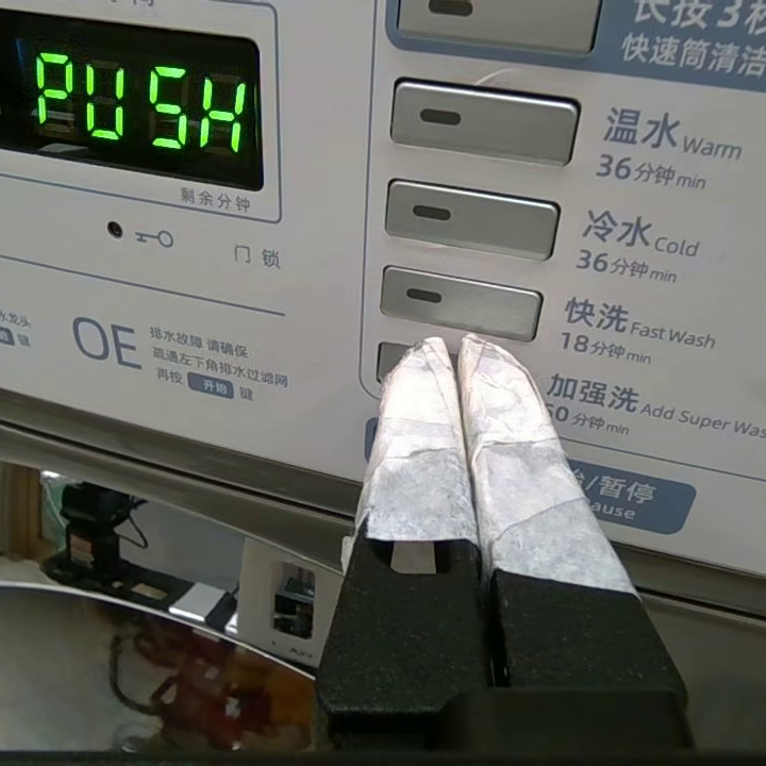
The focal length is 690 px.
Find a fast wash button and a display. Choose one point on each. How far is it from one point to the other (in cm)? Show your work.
Fast wash button: at (461, 303), depth ~ 12.4 cm
Display: at (140, 100), depth ~ 12.1 cm
Offset in the image plane ~ 6.6 cm
Depth offset = 12.4 - 12.1 = 0.3 cm
Total distance = sqrt(offset in the image plane**2 + depth offset**2) = sqrt(6.6**2 + 0.3**2) = 6.6 cm
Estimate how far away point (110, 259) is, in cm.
14.1
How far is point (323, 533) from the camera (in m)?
0.170
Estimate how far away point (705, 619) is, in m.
0.152
